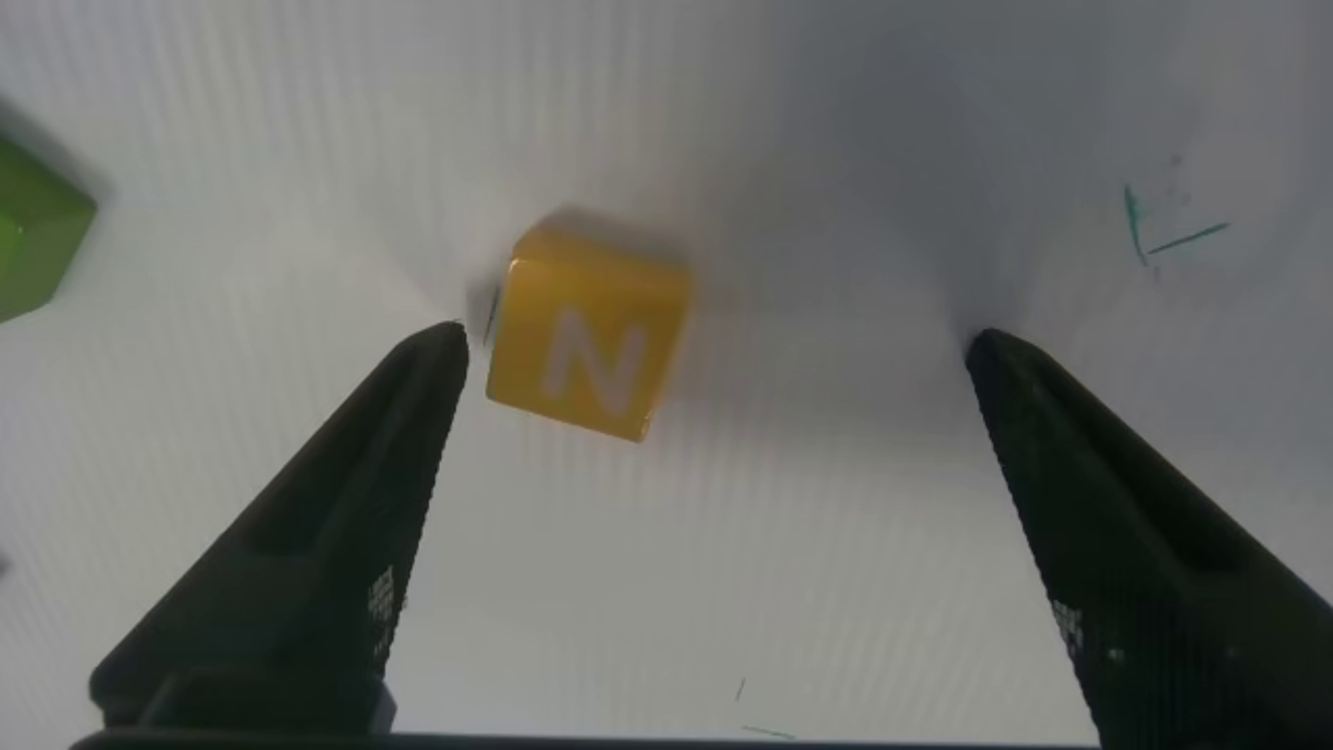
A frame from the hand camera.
need width of the block @ (594,303)
Answer in cm. 3.0 centimeters
Estimate depth: the block @ (594,303). Answer in cm. 10.8 centimeters
